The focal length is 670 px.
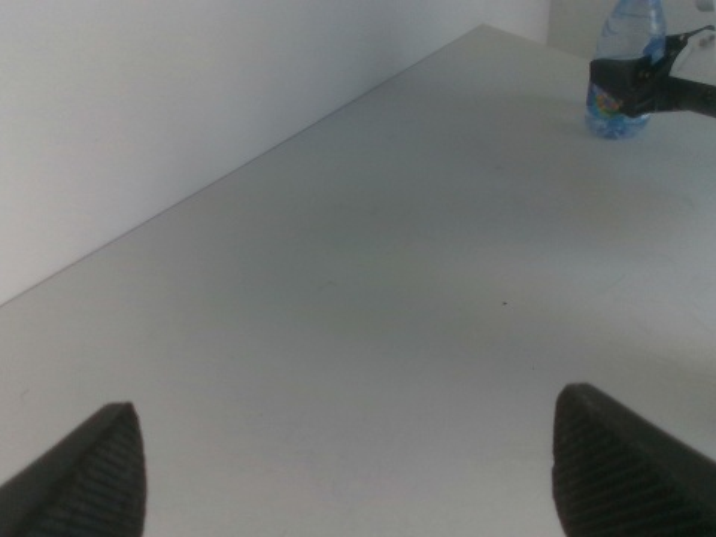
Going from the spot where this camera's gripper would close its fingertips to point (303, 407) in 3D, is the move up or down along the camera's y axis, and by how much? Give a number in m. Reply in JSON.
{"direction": "down", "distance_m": 0.078}

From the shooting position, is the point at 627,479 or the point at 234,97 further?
the point at 234,97

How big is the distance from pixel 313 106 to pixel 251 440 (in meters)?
0.431

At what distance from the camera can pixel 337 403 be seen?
52.8 cm

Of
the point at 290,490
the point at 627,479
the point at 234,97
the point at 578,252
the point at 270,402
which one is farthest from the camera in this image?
the point at 234,97

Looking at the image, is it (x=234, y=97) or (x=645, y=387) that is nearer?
(x=645, y=387)

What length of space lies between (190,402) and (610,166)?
46.0cm

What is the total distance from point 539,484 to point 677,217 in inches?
11.83

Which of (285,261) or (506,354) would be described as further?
(285,261)

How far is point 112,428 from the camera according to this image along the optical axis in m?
0.102

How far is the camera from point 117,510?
10.2 cm

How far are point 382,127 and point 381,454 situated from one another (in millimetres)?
422

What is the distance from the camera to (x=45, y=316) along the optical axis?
0.637m

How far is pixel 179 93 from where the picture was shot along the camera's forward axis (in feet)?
2.183

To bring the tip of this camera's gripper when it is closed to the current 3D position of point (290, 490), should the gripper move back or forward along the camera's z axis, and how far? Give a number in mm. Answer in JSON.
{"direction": "forward", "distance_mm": 360}

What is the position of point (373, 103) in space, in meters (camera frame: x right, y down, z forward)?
(0.019, -0.202, 0.829)

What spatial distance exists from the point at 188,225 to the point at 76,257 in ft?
0.381

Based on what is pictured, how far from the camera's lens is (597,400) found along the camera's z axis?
0.109m

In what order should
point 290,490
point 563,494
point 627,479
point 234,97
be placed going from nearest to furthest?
point 627,479, point 563,494, point 290,490, point 234,97

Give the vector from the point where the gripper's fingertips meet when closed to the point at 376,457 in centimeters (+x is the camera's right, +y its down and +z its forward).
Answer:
(1.4, 10.6, 37.1)

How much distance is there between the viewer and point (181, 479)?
19.52 inches

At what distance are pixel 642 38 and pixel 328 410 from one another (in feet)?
1.450

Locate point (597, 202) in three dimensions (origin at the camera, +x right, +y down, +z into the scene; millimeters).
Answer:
(225, -63, 648)

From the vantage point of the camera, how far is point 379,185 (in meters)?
0.714

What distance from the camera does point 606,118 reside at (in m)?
0.701

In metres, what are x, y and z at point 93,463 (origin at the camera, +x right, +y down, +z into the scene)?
(-0.037, 0.027, 0.094)

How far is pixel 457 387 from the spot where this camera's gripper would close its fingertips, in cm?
41.8
